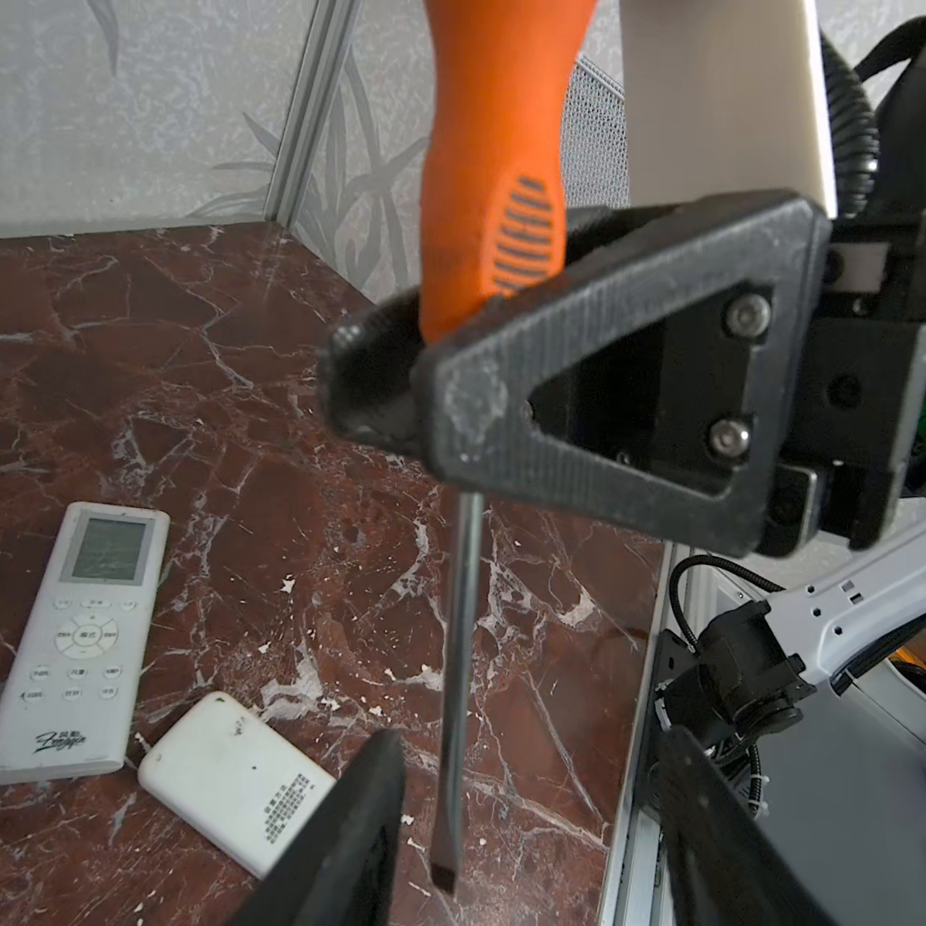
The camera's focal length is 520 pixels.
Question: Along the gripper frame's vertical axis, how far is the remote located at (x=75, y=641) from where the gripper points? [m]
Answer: down 0.125

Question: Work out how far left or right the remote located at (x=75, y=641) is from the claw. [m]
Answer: left 0.252

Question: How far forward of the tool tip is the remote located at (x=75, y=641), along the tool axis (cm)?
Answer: 15.8

